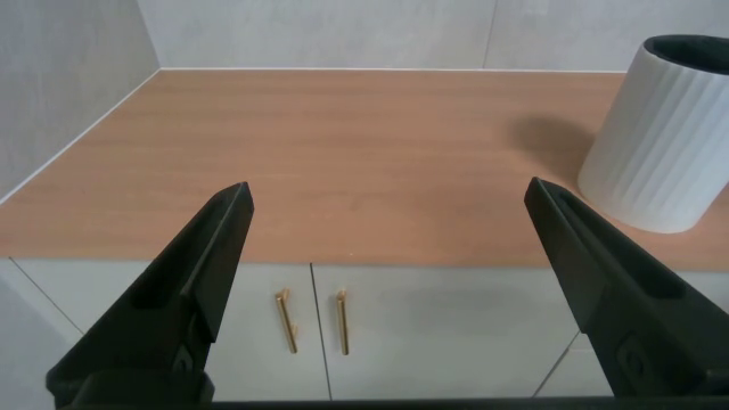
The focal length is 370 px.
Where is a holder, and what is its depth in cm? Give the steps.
Location: (668, 130)
Opposite edges: (631, 224), (720, 37)
Span in pixels = √((720 - 631)² + (224 - 37)²) = 207 px
True span ≈ 23.8 cm
Distance from the camera = focal length · true span / span in pixels = 370 · 23.8 / 207 = 42.5 cm
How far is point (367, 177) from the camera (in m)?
0.55
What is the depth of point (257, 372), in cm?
71.7
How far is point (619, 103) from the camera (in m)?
0.45
